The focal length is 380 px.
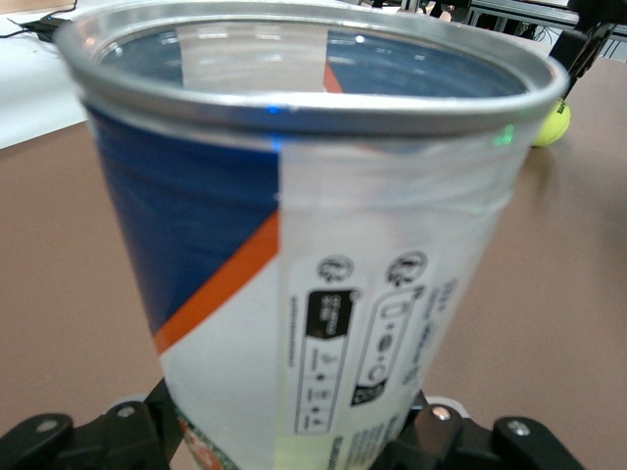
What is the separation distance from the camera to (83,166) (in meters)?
0.390

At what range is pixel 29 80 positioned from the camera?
534 millimetres

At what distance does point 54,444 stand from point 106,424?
1.2 cm

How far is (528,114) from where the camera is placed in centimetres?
7.3

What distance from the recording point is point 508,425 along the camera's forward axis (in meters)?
0.103

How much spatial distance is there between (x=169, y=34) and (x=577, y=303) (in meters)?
0.345

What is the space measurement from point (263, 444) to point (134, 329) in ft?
0.658

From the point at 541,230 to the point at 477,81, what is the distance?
1.083ft

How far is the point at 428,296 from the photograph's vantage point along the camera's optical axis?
0.250 ft

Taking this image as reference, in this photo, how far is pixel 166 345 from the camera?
0.087 metres

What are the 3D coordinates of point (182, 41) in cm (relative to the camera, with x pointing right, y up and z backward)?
(-3.9, 5.8, -11.0)

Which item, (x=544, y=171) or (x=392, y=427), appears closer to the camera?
(x=392, y=427)

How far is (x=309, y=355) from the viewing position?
0.243 ft

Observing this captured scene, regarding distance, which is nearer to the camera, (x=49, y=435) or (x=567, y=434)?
(x=49, y=435)

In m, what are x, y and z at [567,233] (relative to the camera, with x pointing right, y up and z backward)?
(0.254, 0.006, -0.380)

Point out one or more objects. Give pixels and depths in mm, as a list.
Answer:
- can (305, 244): 63 mm

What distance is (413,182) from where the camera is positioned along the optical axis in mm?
62

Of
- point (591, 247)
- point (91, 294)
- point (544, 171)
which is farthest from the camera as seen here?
point (544, 171)
